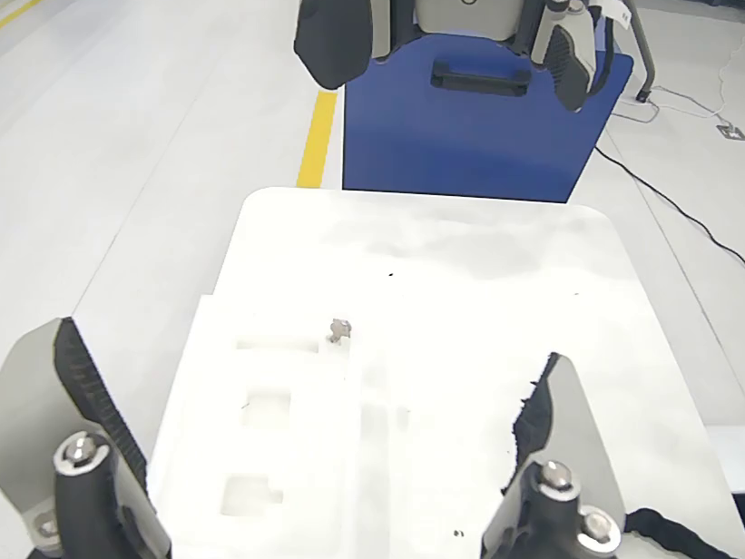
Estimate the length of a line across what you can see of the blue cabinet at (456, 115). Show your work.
True size ≈ 40.2 cm
Edges: (344, 109), (604, 125)
Size in the image = √((604 - 344)² + (125 - 109)²) = 260 px
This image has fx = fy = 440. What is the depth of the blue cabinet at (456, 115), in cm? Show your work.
Distance = focal length · true size / size in the image = 440 · 40.2 / 260 = 68.0 cm
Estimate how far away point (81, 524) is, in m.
0.07
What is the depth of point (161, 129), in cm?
200.5
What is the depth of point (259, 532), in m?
0.38
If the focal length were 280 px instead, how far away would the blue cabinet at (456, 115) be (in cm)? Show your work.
Distance = focal length · true size / size in the image = 280 · 40.2 / 260 = 43.3 cm
